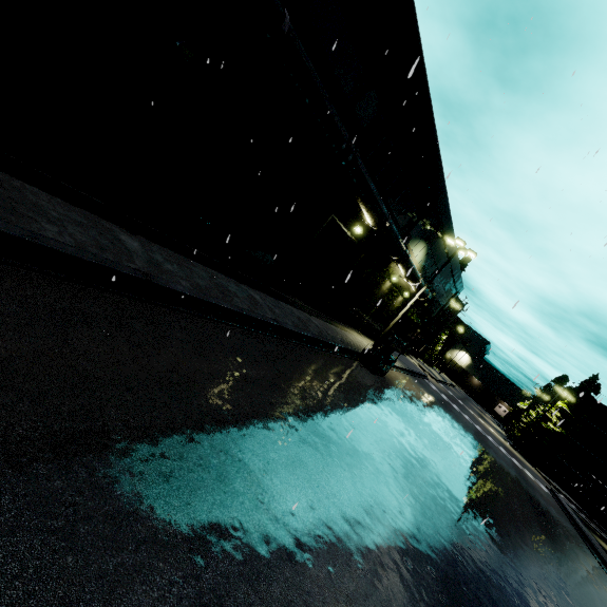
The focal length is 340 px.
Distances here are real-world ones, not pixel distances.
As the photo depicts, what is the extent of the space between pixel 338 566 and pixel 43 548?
3348mm

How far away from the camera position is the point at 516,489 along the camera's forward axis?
19.2 m

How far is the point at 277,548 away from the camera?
3924 mm

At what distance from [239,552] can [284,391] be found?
4220 millimetres

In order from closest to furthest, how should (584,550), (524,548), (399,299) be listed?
(524,548)
(584,550)
(399,299)

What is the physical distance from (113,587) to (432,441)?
45.3ft

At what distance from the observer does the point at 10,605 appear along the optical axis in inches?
85.5

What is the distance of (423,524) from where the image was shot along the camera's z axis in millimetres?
7067

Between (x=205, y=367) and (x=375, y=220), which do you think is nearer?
(x=205, y=367)

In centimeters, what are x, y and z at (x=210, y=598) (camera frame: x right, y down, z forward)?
(-79, 253, 300)

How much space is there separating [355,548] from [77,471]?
383 cm

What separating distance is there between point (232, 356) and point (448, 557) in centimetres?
581

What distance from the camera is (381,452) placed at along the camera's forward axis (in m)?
8.83

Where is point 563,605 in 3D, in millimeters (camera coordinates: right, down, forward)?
(6870, 7969, 8854)

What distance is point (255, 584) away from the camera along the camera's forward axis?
11.1 feet

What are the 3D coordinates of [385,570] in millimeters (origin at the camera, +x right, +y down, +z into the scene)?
(1206, 3868, 4944)

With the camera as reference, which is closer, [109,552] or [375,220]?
[109,552]

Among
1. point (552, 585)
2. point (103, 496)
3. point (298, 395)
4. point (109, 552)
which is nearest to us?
point (109, 552)

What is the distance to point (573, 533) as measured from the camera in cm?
2049

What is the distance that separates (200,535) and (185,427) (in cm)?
140

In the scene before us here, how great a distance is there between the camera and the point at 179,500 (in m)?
3.57

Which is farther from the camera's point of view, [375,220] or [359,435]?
[375,220]

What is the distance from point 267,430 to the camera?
5858 mm
